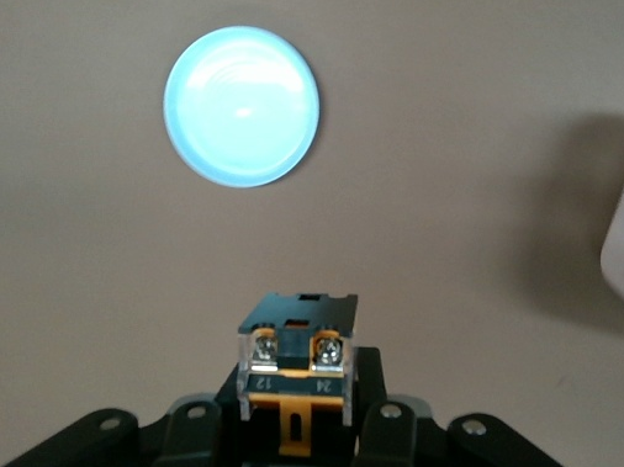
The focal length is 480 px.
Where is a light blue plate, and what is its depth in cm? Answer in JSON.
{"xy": [241, 109], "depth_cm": 57.9}
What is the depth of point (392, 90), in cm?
56.3
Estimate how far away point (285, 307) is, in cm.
13.8
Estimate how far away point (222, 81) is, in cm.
57.5
